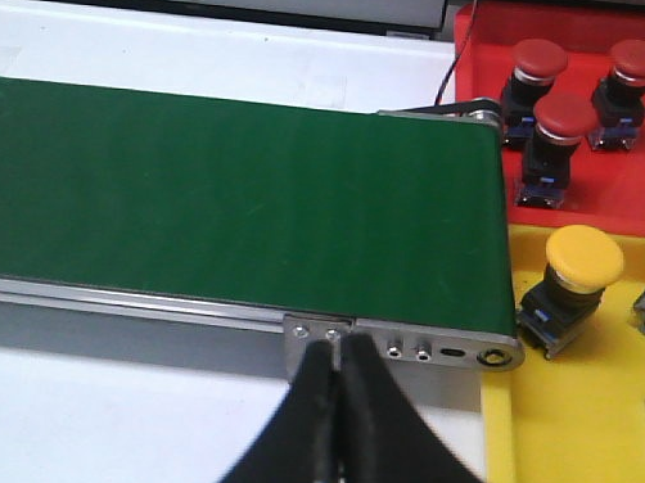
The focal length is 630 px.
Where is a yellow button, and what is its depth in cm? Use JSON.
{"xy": [582, 254], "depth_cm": 31.5}
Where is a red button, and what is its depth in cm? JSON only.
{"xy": [538, 57], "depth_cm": 42.5}
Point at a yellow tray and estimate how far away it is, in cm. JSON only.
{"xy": [576, 451], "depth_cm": 32.8}
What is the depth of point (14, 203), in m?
0.338
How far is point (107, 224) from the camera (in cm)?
33.0
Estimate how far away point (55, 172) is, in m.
0.353
